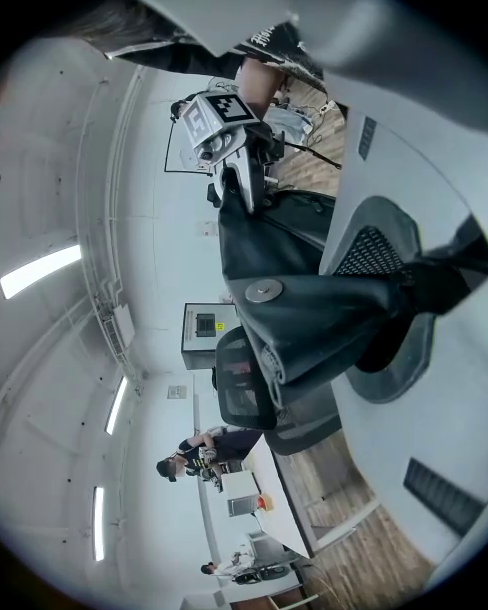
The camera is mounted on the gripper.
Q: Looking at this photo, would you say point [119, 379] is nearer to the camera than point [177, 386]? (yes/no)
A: yes
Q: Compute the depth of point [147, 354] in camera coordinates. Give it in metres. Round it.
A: 3.9m
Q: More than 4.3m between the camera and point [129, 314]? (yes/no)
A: no
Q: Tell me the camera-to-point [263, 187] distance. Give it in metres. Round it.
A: 0.2m
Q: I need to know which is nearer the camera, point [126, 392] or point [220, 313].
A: point [220, 313]
